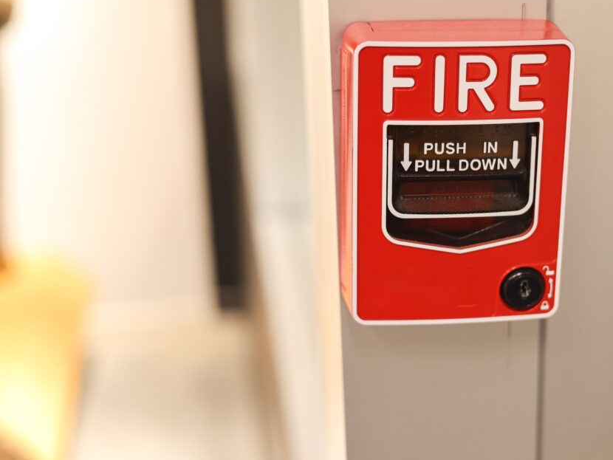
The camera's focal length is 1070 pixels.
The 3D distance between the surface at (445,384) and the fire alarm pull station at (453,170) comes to 12.6 cm.
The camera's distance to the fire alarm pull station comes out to 51.8 cm.
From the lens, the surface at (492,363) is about 57.3 cm away.
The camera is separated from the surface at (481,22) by 52.6 cm.
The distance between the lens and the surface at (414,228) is 52.6 cm.
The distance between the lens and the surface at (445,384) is 57.4 cm.
